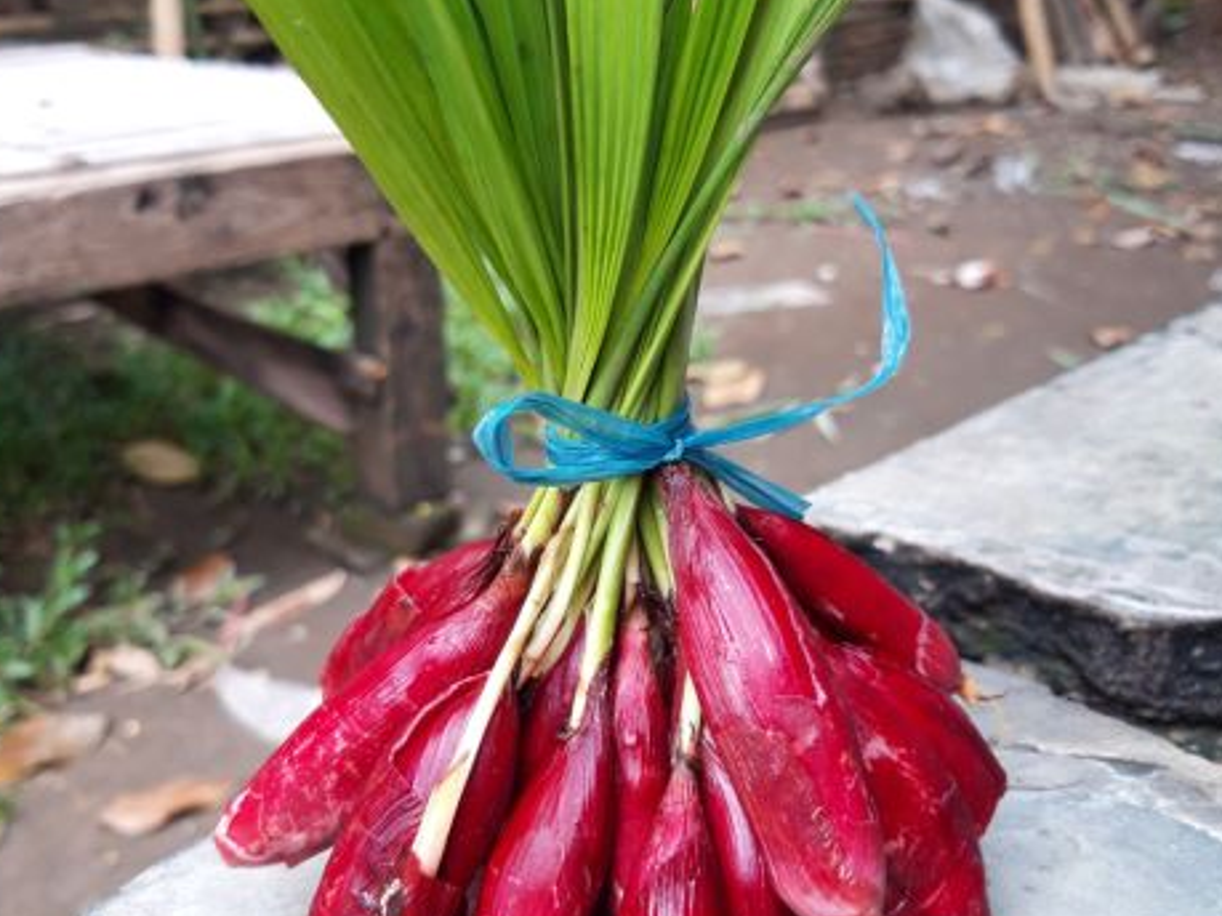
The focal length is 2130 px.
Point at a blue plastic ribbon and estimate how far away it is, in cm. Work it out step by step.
Pixel: (677, 435)
Opposite edges: (496, 467), (906, 350)
Span in the image = √((906 − 496)² + (467 − 350)²) = 426 px
Real span ≈ 6.3 cm
Depth = focal length × real span / span in the image = 2130 × 6.3 / 426 = 31.5 cm
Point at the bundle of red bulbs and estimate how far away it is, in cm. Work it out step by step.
Pixel: (632, 802)
Opposite edges: (232, 861), (989, 754)
Span in the image = √((989 − 232)² + (861 − 754)²) = 765 px
Real span ≈ 11.0 cm
Depth = focal length × real span / span in the image = 2130 × 11.0 / 765 = 30.6 cm
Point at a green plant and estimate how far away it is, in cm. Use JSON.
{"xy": [576, 243], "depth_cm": 31.6}
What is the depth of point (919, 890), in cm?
31.1
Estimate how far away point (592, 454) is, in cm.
31.2
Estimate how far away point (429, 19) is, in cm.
29.9
